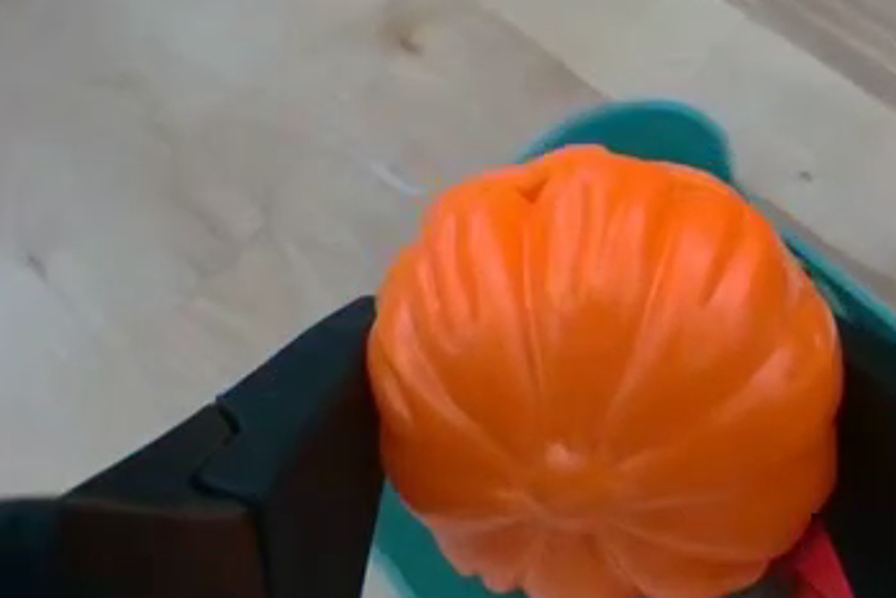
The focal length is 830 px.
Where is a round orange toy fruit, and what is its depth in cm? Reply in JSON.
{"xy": [607, 365], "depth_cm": 7.2}
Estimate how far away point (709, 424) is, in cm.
7.2
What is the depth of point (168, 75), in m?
0.273
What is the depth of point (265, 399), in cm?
7.7
